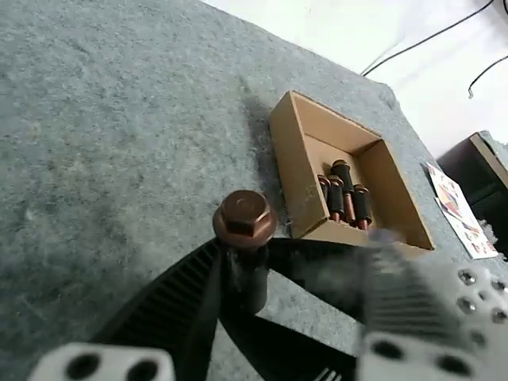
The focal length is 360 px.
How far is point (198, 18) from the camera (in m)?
0.42
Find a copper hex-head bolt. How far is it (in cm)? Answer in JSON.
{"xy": [244, 218], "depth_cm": 10.1}
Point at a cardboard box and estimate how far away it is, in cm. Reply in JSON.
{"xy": [313, 136], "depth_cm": 42.0}
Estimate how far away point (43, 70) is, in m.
0.24
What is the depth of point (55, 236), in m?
0.18
